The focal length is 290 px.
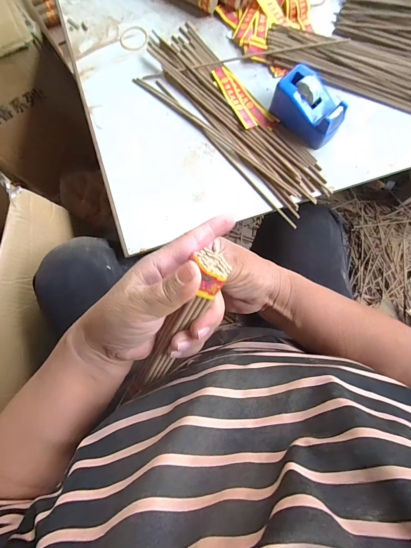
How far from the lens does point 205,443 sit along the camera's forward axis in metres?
0.180

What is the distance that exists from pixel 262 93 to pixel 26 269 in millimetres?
463

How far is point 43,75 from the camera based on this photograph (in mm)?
594

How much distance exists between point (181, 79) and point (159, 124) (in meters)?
0.081

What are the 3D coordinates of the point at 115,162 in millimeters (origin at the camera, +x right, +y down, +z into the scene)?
(-135, -166, 429)

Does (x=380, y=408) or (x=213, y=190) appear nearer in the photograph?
(x=380, y=408)

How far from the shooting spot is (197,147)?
1.423 ft

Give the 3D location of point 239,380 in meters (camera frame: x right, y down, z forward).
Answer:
(0.026, 0.080, 0.214)

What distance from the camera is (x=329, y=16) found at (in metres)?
0.457

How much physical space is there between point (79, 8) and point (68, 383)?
0.598 m

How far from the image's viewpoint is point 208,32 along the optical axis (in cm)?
46.5

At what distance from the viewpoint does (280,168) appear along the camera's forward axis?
0.415m

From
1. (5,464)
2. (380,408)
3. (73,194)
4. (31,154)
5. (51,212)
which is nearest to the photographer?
(380,408)

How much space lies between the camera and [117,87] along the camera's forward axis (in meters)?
0.453

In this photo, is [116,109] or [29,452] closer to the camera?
[29,452]

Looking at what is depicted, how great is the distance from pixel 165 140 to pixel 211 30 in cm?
20.7

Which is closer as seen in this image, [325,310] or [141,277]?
[141,277]

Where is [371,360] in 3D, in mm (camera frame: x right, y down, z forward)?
(150, 78, 259)

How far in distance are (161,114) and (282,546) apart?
494mm

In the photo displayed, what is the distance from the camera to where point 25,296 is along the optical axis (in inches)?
18.23

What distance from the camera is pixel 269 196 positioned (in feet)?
1.361

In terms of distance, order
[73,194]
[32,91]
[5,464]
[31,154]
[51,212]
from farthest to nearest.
1. [73,194]
2. [31,154]
3. [32,91]
4. [51,212]
5. [5,464]

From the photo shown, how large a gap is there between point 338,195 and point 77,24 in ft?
2.369
